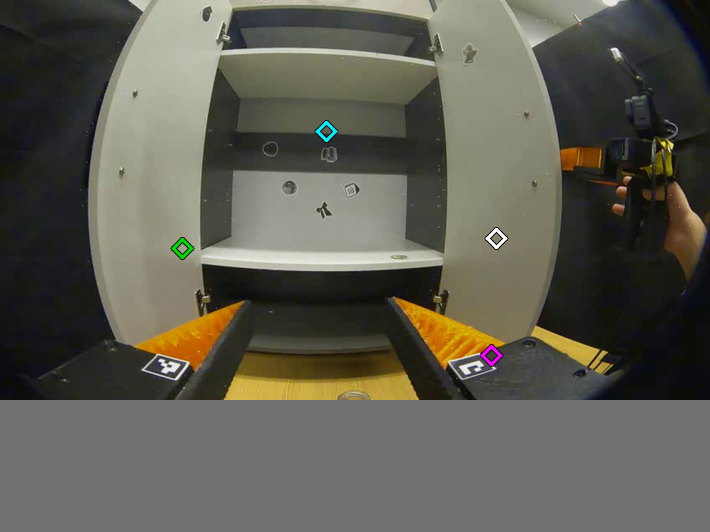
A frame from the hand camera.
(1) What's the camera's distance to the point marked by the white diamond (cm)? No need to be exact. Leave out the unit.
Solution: 33
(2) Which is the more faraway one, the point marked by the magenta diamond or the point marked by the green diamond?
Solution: point marked by the green diamond
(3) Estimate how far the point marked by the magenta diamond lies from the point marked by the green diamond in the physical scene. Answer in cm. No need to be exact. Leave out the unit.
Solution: 39
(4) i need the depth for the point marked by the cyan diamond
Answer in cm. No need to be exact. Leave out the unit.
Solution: 67
